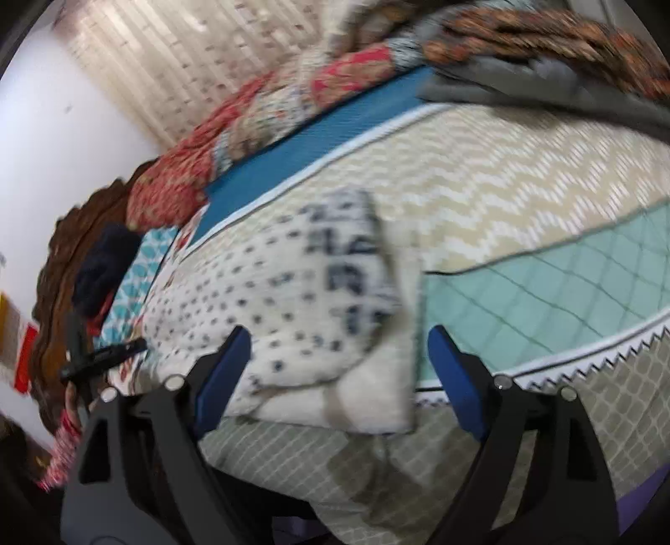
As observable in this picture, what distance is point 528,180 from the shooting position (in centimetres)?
17.8

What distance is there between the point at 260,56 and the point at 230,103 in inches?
12.34

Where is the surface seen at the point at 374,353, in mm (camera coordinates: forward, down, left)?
(161, 57, -23)

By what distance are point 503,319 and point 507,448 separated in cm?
11.6

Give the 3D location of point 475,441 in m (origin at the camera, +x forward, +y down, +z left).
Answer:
(0.109, 0.101, -0.079)

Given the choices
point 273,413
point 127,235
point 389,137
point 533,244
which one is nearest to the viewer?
point 533,244

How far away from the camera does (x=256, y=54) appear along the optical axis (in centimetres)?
99.0

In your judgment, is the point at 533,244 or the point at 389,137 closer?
the point at 533,244

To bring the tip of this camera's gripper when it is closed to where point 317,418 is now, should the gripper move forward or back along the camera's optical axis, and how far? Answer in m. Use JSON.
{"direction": "forward", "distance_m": 0.030}

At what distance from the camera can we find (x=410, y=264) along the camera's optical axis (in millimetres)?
204

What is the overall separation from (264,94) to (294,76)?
175 millimetres

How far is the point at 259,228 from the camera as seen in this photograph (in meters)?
0.476

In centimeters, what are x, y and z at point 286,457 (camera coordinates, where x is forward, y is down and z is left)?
(17.2, 16.2, 4.5)

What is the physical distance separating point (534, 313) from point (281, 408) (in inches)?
7.59

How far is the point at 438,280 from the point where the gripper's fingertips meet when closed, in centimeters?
9.6

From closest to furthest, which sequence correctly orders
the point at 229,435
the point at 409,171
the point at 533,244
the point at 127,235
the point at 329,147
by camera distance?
the point at 533,244, the point at 229,435, the point at 409,171, the point at 329,147, the point at 127,235

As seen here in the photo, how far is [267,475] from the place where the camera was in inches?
6.73

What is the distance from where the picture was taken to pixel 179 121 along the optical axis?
1.305 metres

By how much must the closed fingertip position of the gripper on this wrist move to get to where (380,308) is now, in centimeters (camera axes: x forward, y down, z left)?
(3.4, -0.9, -2.5)

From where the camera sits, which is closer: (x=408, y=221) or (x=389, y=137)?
(x=408, y=221)

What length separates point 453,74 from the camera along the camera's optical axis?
269mm

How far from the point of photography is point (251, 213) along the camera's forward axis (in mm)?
551

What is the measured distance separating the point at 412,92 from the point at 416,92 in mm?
76

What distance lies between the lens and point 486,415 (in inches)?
2.32

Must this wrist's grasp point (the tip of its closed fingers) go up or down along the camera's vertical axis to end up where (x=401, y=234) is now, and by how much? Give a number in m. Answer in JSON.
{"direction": "up", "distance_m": 0.065}

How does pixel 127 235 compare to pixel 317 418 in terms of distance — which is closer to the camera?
pixel 317 418

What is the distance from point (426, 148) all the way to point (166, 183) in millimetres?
1231
